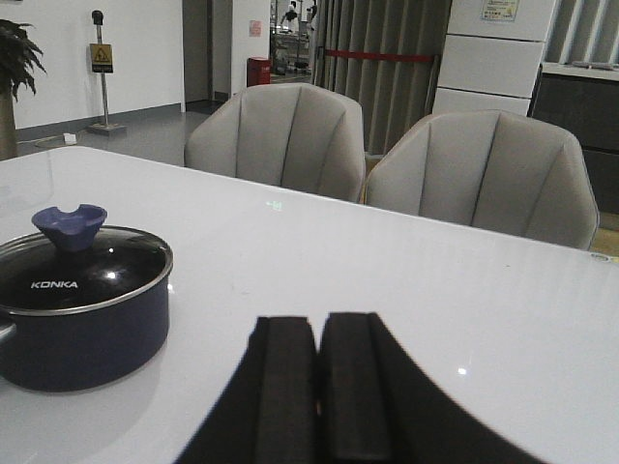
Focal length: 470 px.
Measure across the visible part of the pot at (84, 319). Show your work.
True size ≈ 16.6 cm
Opposite edges: (86, 205), (86, 388)
Size in pixels = 388 − 205 = 183 px
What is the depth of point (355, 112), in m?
1.229
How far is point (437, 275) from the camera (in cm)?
68.6
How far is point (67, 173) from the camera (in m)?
0.958
